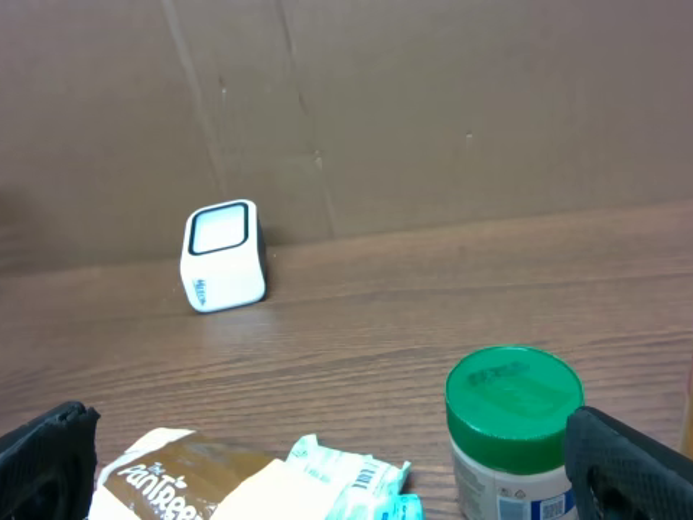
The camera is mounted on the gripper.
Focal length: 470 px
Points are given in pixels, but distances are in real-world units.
How distant is the point at [361, 400] from the point at [283, 447]? Reply in plain English.
Answer:
That's roughly 6.7 centimetres.
Let me know the depth of the point at [407, 312]. Reply in plain English.
Answer:
It's roughly 45.6 centimetres from the lens.
does the point at [48, 367] sit further than 86 centimetres away from the lens
(Y/N)
Answer:
N
What distance separates the point at [283, 447] from the camera? Reply in plain English.
Answer:
Maybe 33.6 centimetres.
